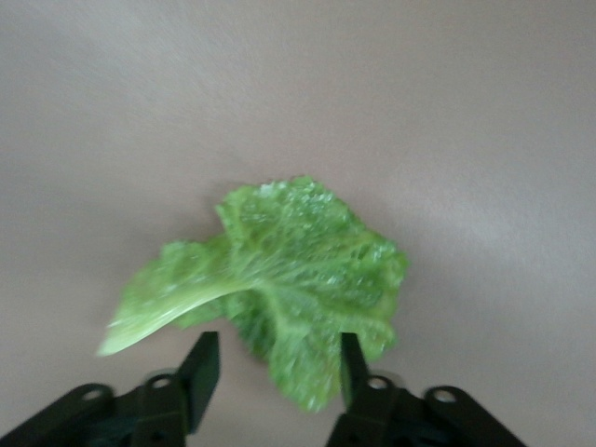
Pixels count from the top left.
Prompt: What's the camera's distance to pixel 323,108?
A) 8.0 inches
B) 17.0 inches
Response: A

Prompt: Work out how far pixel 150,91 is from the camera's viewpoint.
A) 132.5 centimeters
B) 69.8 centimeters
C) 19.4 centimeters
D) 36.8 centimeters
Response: C

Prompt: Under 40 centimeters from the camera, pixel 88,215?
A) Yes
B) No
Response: A

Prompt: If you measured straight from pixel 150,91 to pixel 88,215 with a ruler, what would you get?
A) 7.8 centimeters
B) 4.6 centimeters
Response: A

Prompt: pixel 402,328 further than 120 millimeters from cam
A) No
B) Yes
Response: B

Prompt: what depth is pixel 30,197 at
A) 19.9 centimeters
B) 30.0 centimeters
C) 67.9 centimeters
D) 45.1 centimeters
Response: A

